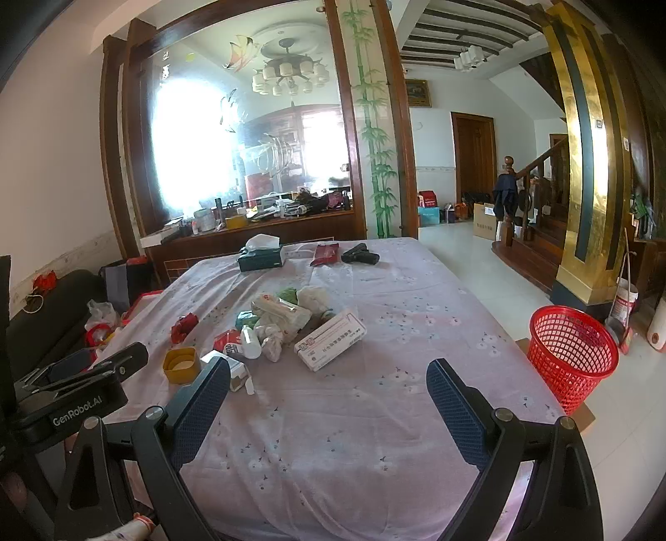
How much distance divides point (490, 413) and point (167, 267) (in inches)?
62.38

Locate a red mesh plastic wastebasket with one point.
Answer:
(572,354)

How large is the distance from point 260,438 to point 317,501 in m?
0.113

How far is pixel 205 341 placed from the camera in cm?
48.3

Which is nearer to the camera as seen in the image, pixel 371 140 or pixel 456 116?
pixel 371 140

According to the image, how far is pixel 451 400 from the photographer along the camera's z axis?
83 millimetres

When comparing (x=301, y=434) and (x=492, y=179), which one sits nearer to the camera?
(x=301, y=434)

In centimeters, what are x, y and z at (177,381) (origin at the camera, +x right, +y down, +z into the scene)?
(-26.0, 16.4, 36.7)

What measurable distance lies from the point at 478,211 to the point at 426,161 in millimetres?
1579

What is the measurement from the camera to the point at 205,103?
111.1 cm

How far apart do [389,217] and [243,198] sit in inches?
29.85

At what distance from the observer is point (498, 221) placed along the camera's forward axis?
113.92 inches

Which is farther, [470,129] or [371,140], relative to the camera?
[470,129]

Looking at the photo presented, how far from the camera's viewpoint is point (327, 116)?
1.192 meters

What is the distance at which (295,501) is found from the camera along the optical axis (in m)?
0.190

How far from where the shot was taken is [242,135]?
4.004 ft

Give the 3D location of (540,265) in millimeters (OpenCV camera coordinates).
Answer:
(2197, -228, 1962)

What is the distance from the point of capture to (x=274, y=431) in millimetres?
282
